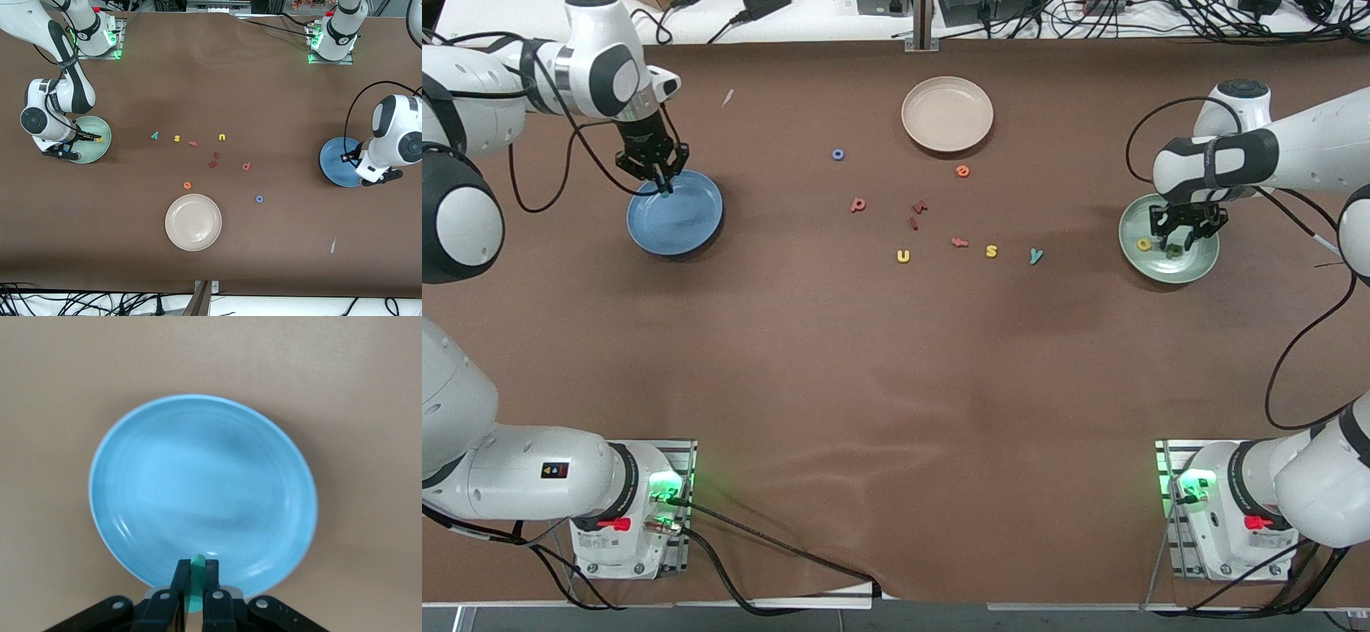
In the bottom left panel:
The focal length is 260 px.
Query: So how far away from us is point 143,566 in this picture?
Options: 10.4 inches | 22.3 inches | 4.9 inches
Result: 10.4 inches
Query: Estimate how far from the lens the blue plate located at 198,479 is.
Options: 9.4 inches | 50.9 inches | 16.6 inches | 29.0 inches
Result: 9.4 inches
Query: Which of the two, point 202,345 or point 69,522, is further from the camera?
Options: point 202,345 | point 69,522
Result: point 69,522
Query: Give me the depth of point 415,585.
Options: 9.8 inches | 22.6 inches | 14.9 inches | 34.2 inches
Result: 9.8 inches
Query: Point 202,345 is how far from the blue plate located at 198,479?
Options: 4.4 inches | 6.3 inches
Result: 4.4 inches
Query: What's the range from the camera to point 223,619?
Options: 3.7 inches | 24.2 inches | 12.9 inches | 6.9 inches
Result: 3.7 inches
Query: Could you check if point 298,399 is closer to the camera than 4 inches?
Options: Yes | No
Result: No
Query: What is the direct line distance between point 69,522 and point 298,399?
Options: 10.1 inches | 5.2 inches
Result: 10.1 inches
